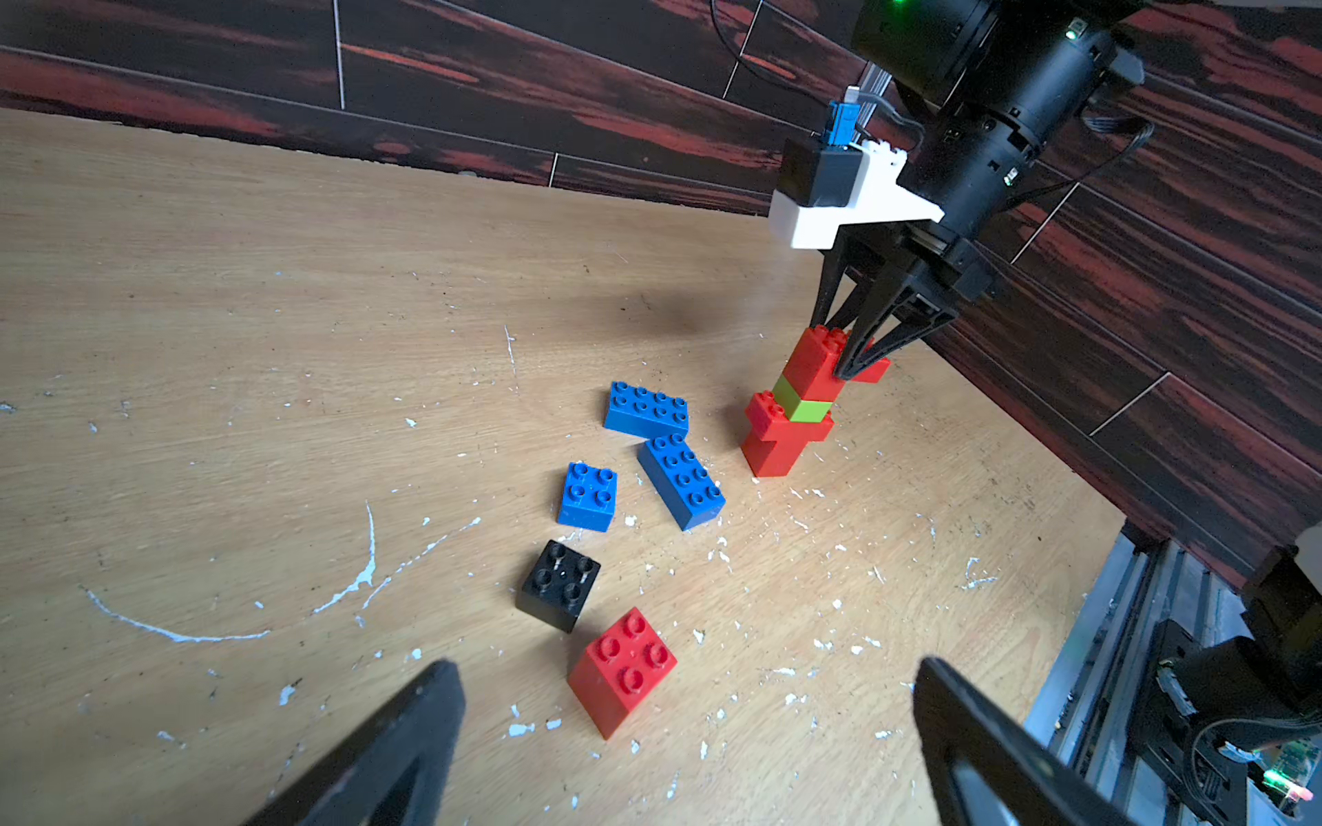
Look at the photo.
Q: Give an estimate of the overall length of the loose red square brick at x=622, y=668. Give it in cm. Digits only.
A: 4.7
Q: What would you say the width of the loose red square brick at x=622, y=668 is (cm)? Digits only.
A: 3.2
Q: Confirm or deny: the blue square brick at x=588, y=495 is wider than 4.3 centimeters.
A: no
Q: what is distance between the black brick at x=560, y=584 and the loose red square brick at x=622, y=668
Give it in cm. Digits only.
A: 5.5
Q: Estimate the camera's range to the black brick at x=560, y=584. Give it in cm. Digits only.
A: 23.8
